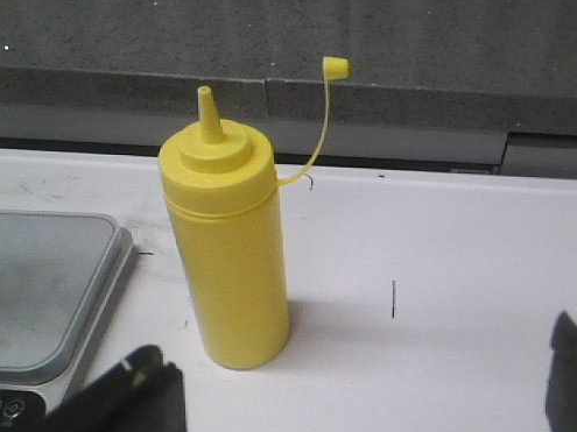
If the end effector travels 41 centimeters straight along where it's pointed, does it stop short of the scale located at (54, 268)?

No.

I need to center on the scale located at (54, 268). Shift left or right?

left

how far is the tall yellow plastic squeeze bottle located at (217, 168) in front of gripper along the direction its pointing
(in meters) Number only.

0.186

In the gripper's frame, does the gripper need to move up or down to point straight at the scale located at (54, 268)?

down

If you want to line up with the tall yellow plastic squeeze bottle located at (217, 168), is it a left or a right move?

left

